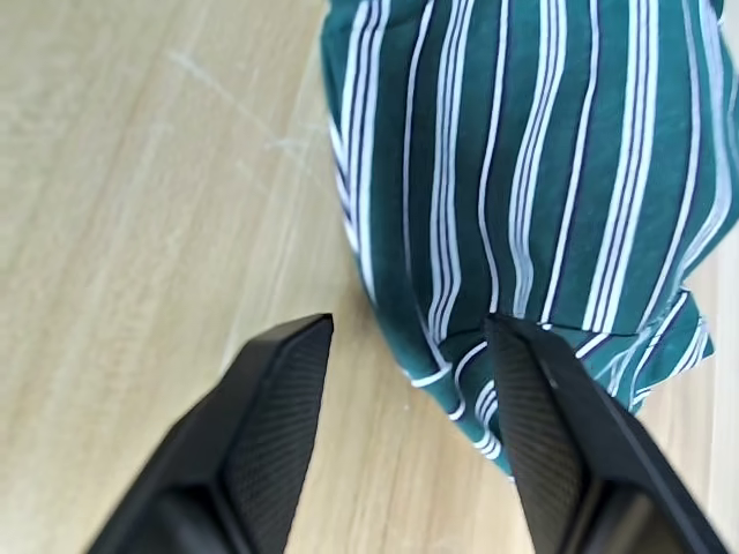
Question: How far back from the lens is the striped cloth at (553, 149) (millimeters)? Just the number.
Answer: 143

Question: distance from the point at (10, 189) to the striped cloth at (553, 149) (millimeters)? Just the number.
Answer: 170

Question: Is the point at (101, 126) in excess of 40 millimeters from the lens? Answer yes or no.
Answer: Yes.

